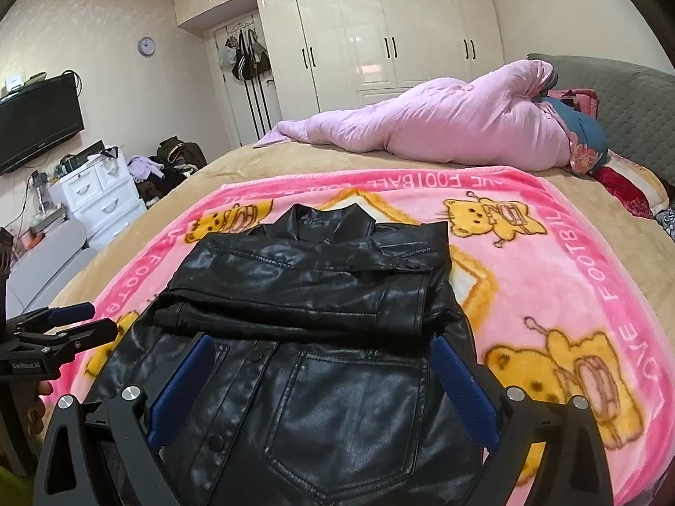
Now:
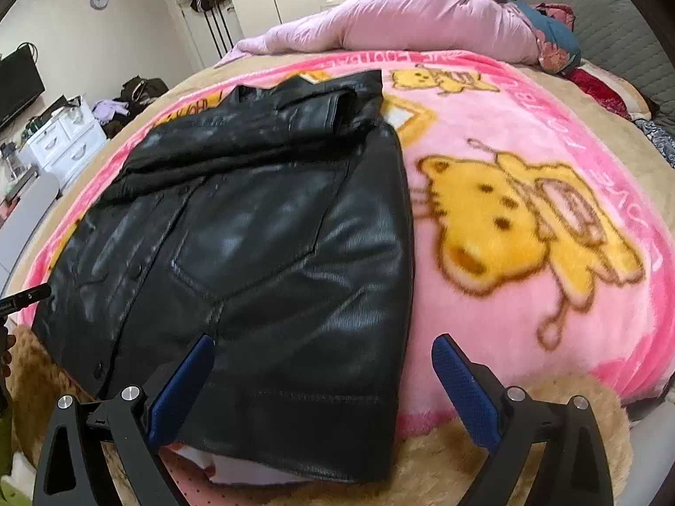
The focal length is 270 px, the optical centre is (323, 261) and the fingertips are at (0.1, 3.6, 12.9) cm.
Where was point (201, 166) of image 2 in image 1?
[273, 329]
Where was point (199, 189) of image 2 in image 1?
[275, 359]
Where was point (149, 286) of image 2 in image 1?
[237, 463]
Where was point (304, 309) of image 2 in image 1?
out of view
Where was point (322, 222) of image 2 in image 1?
[418, 445]
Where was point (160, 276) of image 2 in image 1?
[251, 459]
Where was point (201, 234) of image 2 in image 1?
[291, 425]
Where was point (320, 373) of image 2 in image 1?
out of view
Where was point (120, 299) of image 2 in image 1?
[203, 468]
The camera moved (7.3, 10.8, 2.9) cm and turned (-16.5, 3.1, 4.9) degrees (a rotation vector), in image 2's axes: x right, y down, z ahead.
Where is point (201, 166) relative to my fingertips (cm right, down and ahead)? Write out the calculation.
In image 1: (273, 329)
Lens distortion: too large to triangulate
Depth ≈ 28.3 cm
Right of the camera ≈ -14.4 cm
Down from the camera ≈ -11.4 cm
Offset = (right, down, depth) - fingertips = (-14.4, -11.4, 28.3) - (0.1, 3.6, 12.9) = (-14.5, -15.0, 15.4) cm
Between the fingers? no
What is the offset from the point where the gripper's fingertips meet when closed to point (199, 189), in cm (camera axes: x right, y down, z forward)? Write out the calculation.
In image 1: (275, 359)
Lens distortion: too large to triangulate
Depth ≈ 26.5 cm
Right of the camera ≈ -13.5 cm
Down from the camera ≈ -7.9 cm
Offset = (right, down, depth) - fingertips = (-13.5, -7.9, 26.5) - (0.1, 3.6, 12.9) = (-13.6, -11.5, 13.6) cm
Between the fingers? no
